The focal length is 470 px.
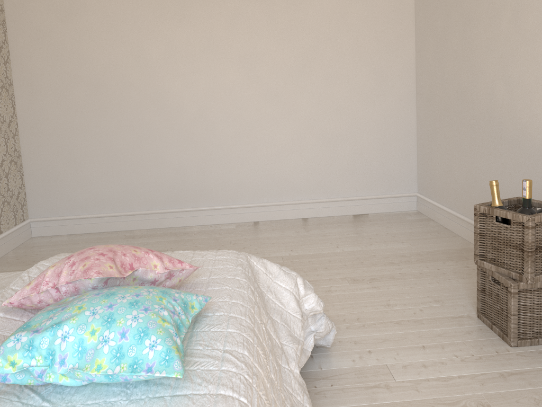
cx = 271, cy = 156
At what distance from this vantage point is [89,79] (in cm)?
382

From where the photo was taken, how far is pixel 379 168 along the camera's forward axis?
161 inches

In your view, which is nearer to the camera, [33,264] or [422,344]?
[422,344]

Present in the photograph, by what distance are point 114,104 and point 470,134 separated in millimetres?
2744

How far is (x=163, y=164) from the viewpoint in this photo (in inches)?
155

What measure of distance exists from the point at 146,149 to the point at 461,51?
8.33 ft

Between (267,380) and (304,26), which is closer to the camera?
(267,380)

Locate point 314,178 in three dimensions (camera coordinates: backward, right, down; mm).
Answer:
(-4048, 374, 194)

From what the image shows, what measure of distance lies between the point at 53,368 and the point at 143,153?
3166 mm

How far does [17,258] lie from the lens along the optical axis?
3366 millimetres

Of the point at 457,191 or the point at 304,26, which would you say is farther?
the point at 304,26

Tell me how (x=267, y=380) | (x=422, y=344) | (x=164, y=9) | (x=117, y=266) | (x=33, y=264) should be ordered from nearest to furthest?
(x=267, y=380), (x=117, y=266), (x=422, y=344), (x=33, y=264), (x=164, y=9)

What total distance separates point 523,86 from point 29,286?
8.13ft

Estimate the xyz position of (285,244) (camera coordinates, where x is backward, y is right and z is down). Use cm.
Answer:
(-336, 10, 63)

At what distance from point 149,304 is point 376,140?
3321 mm

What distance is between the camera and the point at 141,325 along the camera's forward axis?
0.90 metres

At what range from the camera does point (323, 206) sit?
4072mm

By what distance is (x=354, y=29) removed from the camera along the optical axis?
3.93 m

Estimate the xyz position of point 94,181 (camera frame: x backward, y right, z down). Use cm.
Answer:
(-392, -148, 21)

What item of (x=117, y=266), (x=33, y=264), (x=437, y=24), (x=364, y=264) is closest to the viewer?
(x=117, y=266)

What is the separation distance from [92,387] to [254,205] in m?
3.11

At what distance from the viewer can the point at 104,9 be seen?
3765 mm

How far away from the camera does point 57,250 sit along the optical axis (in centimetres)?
351
